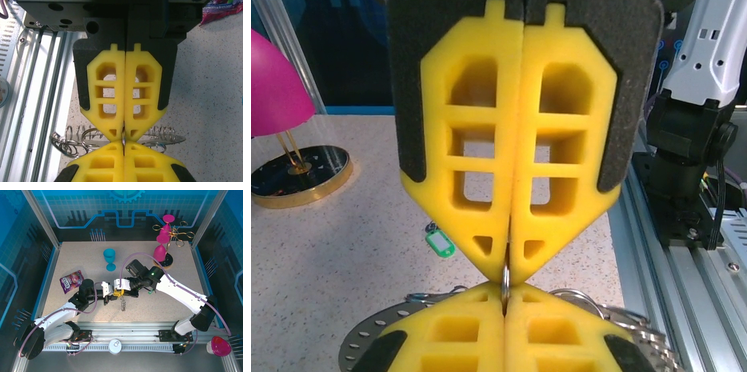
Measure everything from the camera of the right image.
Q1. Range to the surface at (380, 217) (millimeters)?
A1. ~434 mm

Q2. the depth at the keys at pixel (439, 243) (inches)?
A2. ~15.2 in

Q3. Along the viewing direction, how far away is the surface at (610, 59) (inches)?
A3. ~2.4 in

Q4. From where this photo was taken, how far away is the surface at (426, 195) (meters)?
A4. ~0.071 m

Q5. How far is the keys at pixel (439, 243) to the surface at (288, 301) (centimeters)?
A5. ~17.0 cm

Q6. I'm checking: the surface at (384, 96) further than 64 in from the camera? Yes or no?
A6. no

